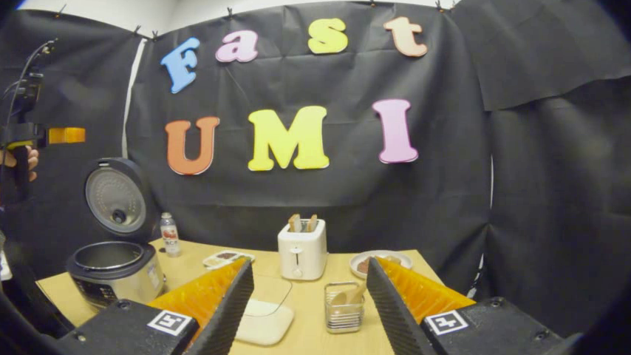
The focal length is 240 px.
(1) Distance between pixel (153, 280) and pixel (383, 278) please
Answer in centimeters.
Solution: 58.8
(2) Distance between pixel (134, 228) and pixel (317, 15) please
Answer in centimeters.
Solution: 138.9
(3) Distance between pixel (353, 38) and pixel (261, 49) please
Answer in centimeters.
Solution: 48.0
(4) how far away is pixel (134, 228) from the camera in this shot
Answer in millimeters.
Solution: 499
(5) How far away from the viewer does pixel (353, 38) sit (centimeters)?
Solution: 101.5
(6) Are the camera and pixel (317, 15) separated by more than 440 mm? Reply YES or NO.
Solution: YES.
